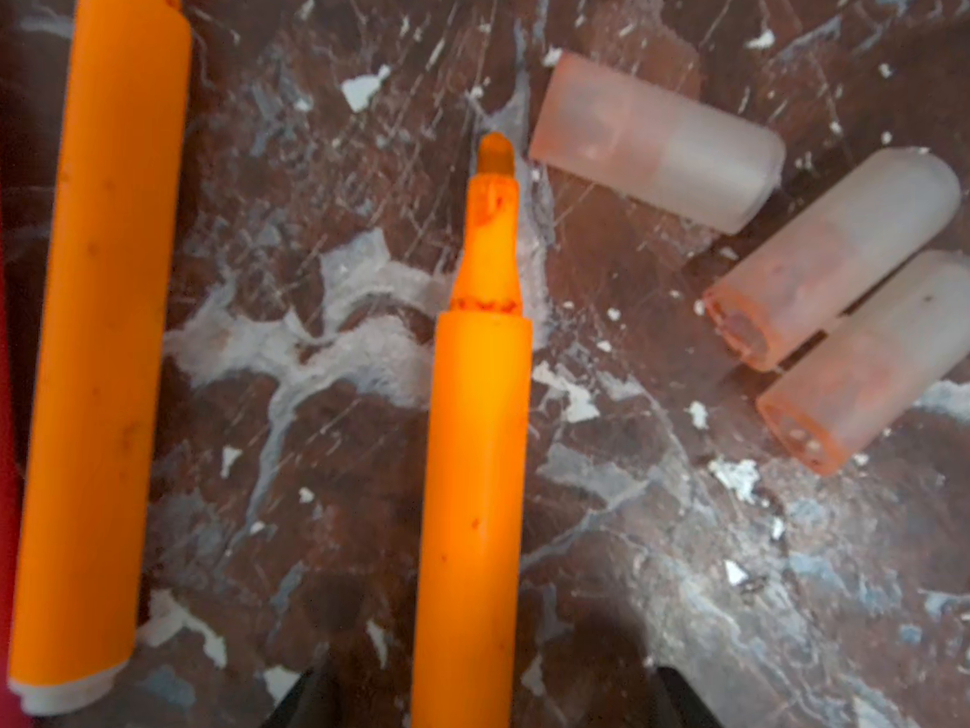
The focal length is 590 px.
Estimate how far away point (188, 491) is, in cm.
9.7
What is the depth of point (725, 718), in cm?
10.0
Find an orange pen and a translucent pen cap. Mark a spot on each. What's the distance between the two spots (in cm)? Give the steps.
Orange pen: at (132, 36), depth: about 8.4 cm
Translucent pen cap: at (618, 130), depth: about 8.7 cm
Offset in the image plane: about 7.1 cm
Depth offset = 8.7 - 8.4 = 0.3 cm
Straight-line distance = sqrt(offset in the image plane^2 + depth offset^2) = sqrt(7.1^2 + 0.3^2) = 7.1 cm
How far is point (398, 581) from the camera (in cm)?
9.8
